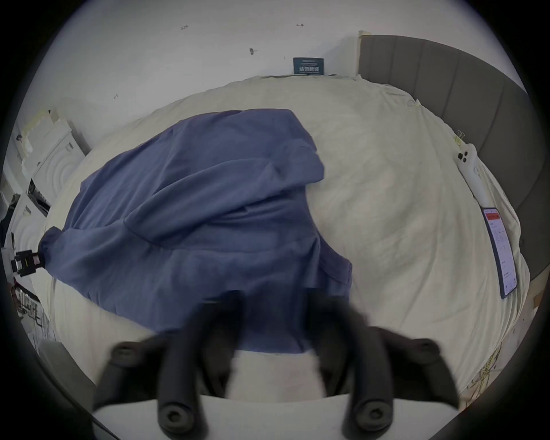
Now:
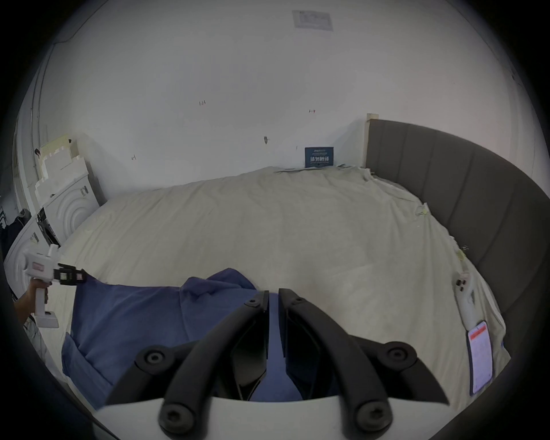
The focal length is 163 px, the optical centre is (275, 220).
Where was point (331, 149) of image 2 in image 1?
[321, 60]
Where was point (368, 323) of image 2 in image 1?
[366, 151]
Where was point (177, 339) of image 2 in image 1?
[144, 189]
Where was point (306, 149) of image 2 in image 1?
[294, 59]
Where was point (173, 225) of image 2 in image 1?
[156, 124]
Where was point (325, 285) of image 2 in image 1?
[312, 122]
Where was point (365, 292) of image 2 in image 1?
[358, 129]
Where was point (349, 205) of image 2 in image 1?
[336, 88]
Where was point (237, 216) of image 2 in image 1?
[221, 100]
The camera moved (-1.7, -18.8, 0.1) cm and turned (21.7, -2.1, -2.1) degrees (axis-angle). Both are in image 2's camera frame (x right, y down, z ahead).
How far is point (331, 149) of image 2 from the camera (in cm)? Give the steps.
Match in image 1: (321, 60)
Lens distortion: too large to triangulate
Depth ≈ 88.3 cm
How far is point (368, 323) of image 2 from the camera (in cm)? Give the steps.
Match in image 1: (366, 151)
Lens distortion: too large to triangulate
Depth ≈ 20.8 cm
